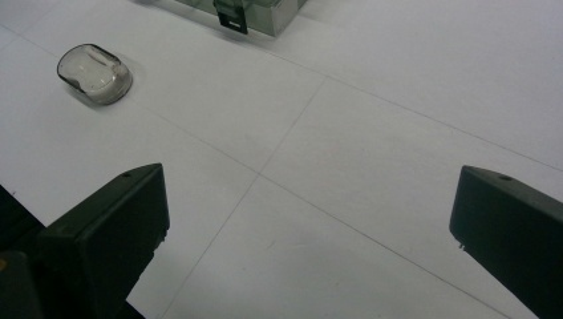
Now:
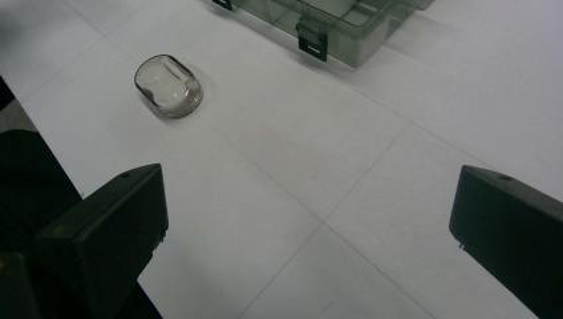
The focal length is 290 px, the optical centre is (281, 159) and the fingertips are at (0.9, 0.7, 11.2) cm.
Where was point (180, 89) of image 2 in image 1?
[107, 75]
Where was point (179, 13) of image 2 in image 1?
[99, 5]
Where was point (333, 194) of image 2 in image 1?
[266, 148]
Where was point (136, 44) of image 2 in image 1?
[54, 39]
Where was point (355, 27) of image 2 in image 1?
out of view
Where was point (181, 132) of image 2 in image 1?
[115, 117]
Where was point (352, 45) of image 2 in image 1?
[266, 14]
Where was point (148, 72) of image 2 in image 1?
[71, 62]
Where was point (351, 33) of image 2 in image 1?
[262, 2]
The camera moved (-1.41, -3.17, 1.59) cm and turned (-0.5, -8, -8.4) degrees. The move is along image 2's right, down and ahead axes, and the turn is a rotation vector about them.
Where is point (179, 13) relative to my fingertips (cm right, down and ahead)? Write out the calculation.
Same point in image 1: (99, 5)
Lens distortion: small, but the shift is too small to rely on once the turn is undone
Estimated depth ≈ 29.8 cm
Right of the camera = (x - centre x) × depth / focal length = (179 - 281) × 29.8 / 290 = -10.5 cm
Down from the camera = (y - centre y) × depth / focal length = (13 - 159) × 29.8 / 290 = -15.0 cm
From the fingertips = (right, down, depth) - fingertips = (-10.5, -15.0, 29.8) - (0.9, 0.7, 11.2) = (-11.4, -15.7, 18.6) cm
Between the fingers? no
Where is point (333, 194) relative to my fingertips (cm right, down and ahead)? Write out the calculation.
Same point in image 1: (266, 148)
Lens distortion: small
Without the rotation = (266, 148) rotated by (0.5, 8, 8.4) degrees = (308, 146)
Disparity in y = 146 - 194 = -48 px
Pixels from centre = 146 - 159 = -13 px
Depth = (focal length × move down - pixels from centre × move ahead) / disparity = (290 × (-3.17) - (-13) × 1.59) / (-48) = (-919.3 - (-20.67)) / (-48) = -898.63 / (-48) = 18.7 cm
Right of the camera = (x - centre x) × depth / focal length = (333 - 281) × 18.7 / 290 = 3.4 cm
Down from the camera = (y - centre y) × depth / focal length = (194 - 159) × 18.7 / 290 = 2.3 cm
From the fingertips = (right, down, depth) - fingertips = (3.4, 2.3, 18.7) - (0.9, 0.7, 11.2) = (2.5, 1.6, 7.5) cm
Between the fingers? no
